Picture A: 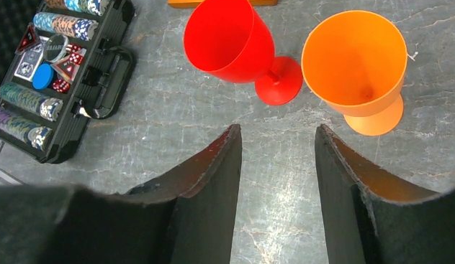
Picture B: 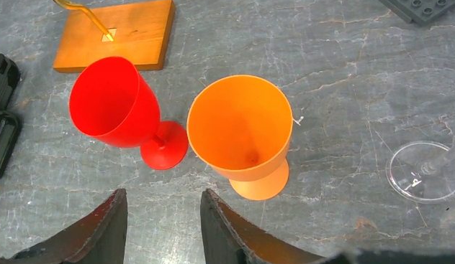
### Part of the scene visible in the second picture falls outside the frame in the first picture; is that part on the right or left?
Right.

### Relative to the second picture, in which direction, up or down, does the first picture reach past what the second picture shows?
Down.

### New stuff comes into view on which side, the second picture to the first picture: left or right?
Left.

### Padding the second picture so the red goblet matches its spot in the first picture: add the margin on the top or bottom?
Bottom.

